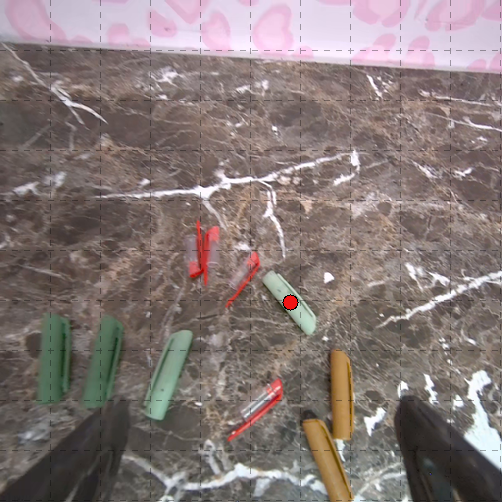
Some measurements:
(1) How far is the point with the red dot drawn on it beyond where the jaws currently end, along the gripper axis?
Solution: 12.9 cm
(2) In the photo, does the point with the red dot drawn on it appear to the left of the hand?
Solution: no
